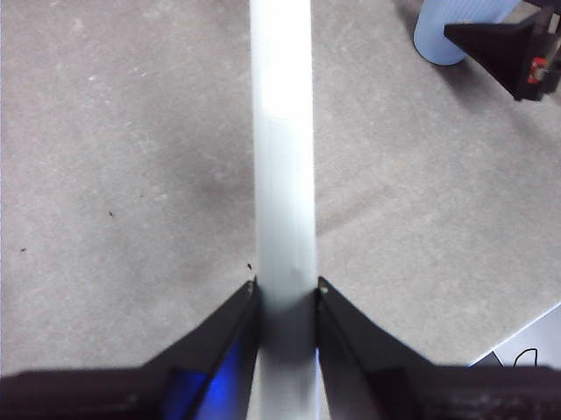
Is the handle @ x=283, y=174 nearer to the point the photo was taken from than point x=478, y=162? Yep.
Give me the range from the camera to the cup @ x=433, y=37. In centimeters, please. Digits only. 36.5
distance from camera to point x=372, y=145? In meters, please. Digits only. 0.366
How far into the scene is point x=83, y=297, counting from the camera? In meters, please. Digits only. 0.315
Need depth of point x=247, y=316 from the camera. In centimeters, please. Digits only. 10.6
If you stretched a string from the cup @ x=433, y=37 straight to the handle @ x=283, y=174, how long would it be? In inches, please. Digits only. 12.6
